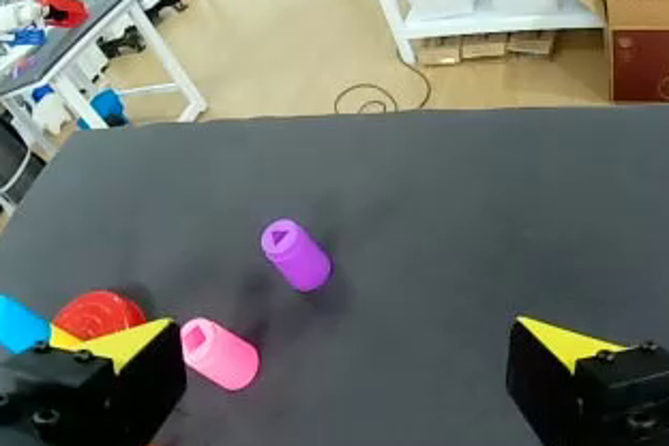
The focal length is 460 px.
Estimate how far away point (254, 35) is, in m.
2.67
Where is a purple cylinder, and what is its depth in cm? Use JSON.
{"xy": [288, 245], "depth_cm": 31.6}
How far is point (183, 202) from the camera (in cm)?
48.6
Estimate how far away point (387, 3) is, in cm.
167.8
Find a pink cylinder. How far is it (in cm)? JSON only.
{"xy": [221, 354], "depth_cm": 28.3}
